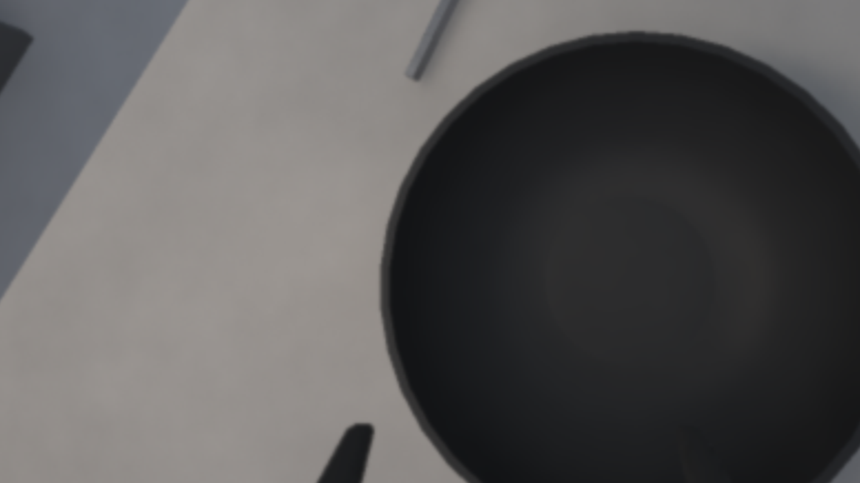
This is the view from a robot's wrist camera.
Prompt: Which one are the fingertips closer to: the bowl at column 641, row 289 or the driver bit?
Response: It's the bowl that's closer.

